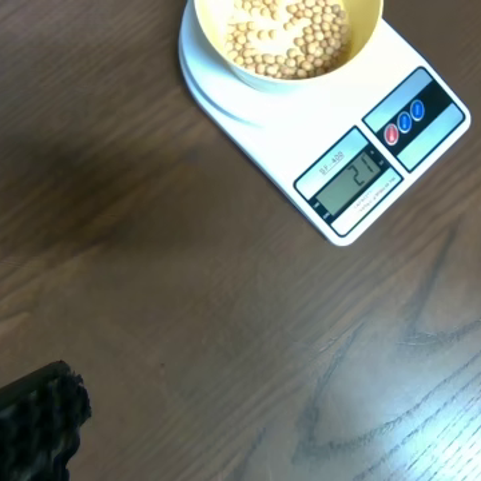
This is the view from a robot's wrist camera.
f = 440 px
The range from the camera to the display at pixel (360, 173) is 32.7 cm.
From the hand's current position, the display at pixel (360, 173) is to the right.
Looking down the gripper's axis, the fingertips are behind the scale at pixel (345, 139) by 25.6 cm.
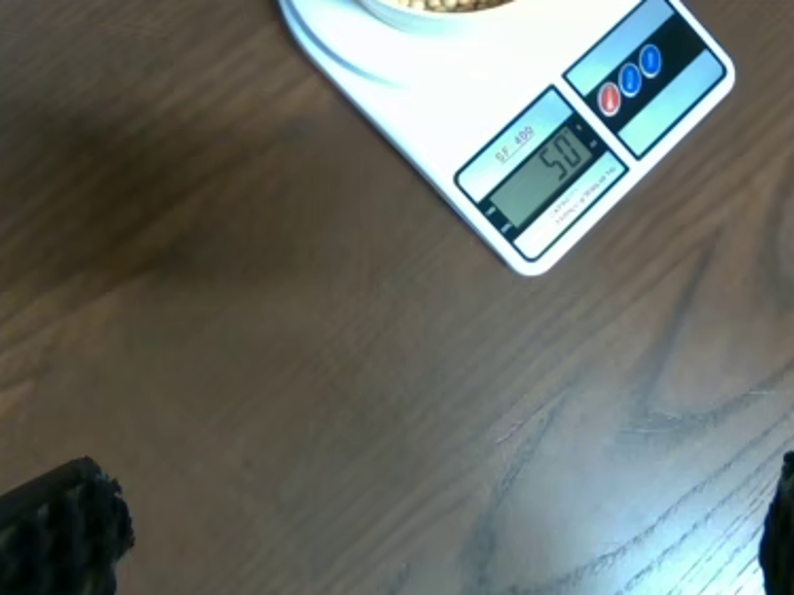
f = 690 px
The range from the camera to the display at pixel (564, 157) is 32.8 cm.
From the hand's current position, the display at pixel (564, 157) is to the right.
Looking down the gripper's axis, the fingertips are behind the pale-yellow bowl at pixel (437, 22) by 22.0 cm.
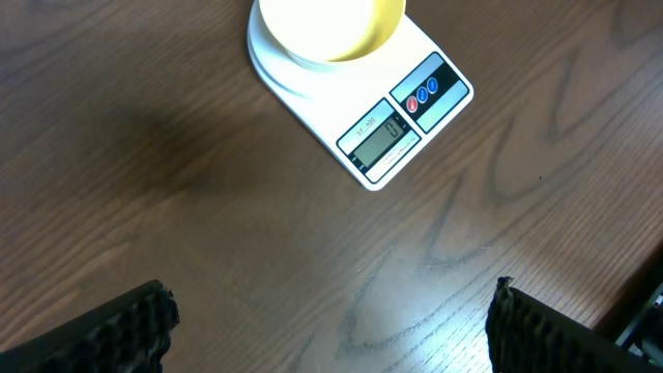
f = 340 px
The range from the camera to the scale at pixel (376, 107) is 32.7 cm.
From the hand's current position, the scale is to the right.
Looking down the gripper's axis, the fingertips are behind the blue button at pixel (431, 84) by 27.7 cm.
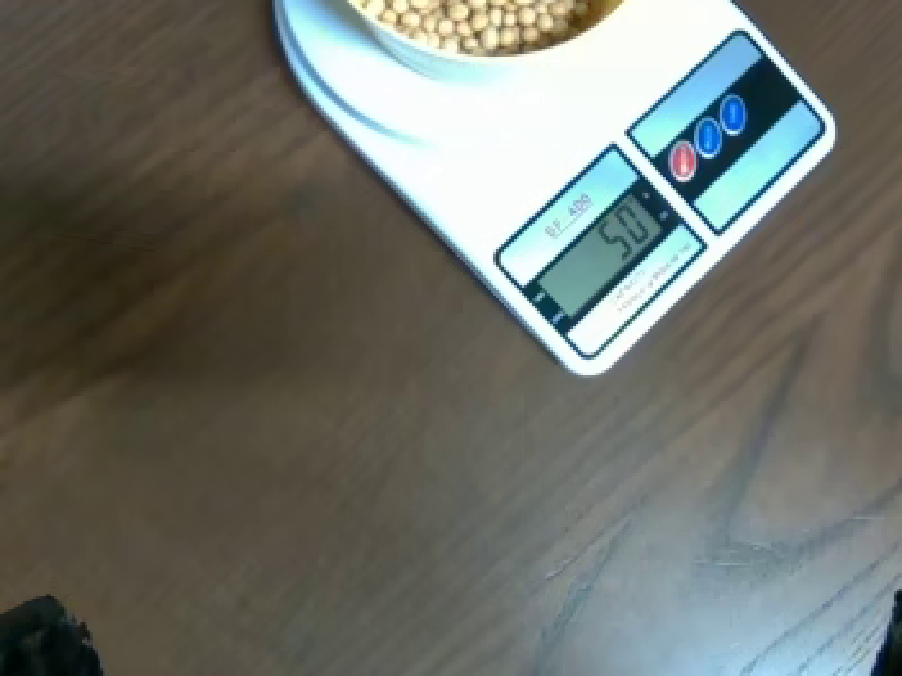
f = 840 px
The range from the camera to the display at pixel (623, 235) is 32.7 cm.
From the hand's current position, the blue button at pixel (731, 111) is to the right.
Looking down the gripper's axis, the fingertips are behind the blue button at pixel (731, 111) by 27.7 cm.
